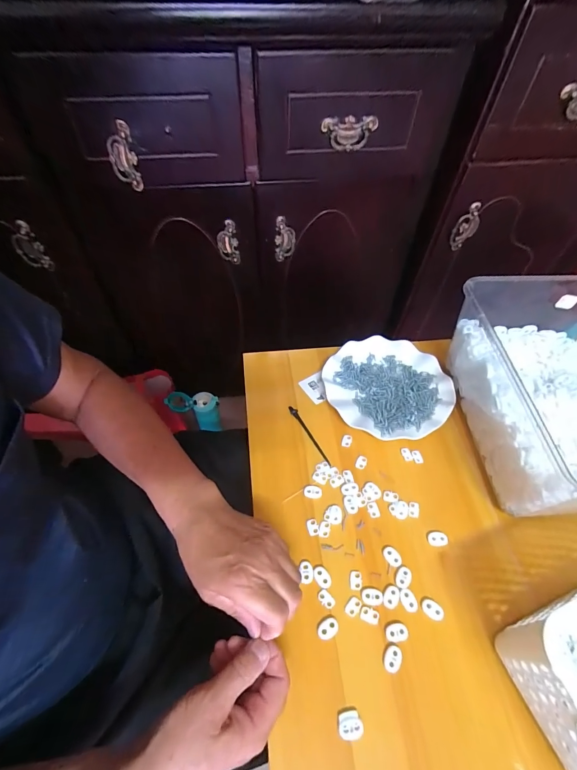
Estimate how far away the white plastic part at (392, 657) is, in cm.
33.7
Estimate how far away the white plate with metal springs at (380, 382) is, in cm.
51.2
